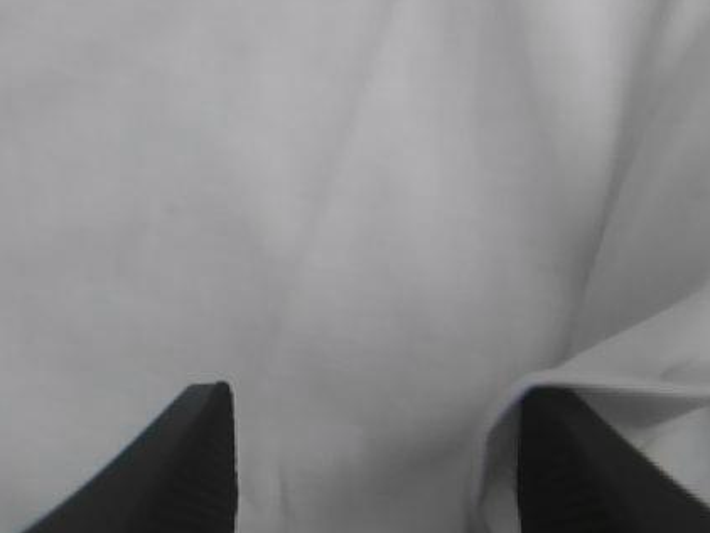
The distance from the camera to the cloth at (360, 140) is 19 cm.
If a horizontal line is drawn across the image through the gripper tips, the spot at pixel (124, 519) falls below it.
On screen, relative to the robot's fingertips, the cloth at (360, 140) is higher.
